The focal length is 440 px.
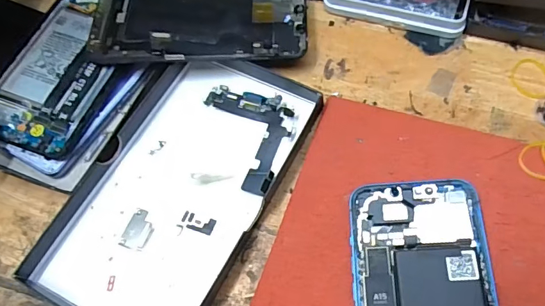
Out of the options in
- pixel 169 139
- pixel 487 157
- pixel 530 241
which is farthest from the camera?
pixel 169 139

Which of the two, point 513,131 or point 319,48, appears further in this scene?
point 319,48

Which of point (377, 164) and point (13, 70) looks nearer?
point (377, 164)

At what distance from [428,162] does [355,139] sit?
4.7 centimetres

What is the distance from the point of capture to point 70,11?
323 millimetres

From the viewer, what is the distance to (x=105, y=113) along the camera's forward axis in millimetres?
298

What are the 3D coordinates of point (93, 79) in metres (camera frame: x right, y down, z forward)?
(-0.113, -0.046, 0.297)

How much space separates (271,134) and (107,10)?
142 millimetres

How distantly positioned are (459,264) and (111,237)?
197 mm

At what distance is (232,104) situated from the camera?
29.6 centimetres

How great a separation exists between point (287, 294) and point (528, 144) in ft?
0.553

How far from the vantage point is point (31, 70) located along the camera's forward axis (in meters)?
0.302

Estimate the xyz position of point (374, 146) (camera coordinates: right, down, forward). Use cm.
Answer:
(6.3, -0.4, 26.6)

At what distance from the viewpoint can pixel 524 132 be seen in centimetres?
26.0

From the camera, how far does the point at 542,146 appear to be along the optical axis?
0.815ft

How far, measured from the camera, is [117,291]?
25.5 cm

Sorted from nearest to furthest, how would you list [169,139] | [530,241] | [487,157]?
[530,241]
[487,157]
[169,139]

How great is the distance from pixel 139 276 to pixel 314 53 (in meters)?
0.183

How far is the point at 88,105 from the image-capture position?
11.58 inches

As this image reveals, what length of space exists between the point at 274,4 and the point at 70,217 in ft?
0.617

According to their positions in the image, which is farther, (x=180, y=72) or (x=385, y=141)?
(x=180, y=72)

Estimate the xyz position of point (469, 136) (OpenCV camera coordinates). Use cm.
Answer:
(12.2, -1.0, 26.1)

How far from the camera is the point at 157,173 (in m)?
0.282
